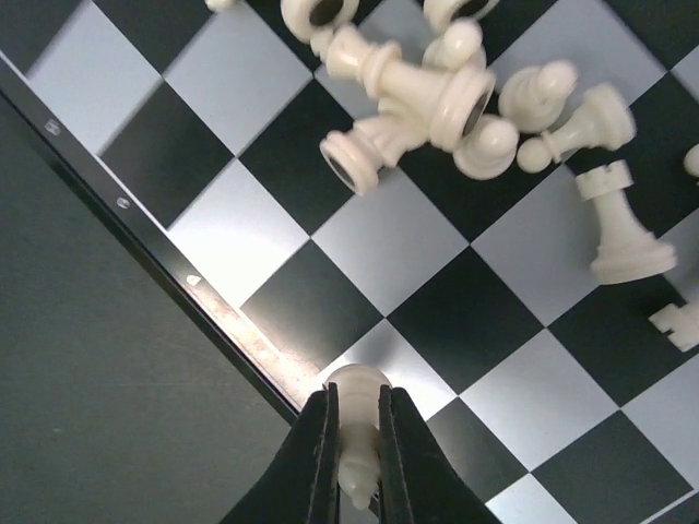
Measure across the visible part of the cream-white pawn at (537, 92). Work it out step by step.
Actual size ~ 1.5 cm
Edge pixels: (509, 78), (564, 106)
Size in the image = sqrt((564 - 509)**2 + (106 - 78)**2) = 62 px
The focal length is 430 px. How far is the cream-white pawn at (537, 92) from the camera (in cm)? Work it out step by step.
Distance from the camera = focal length * actual size / size in the image = 430 * 1.5 / 62 = 10.4 cm
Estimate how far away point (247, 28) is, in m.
0.117
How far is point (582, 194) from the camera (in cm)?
10.6
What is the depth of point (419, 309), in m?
0.122
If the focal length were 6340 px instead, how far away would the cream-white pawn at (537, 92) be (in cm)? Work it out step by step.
Distance from the camera = focal length * actual size / size in the image = 6340 * 1.5 / 62 = 153.4 cm
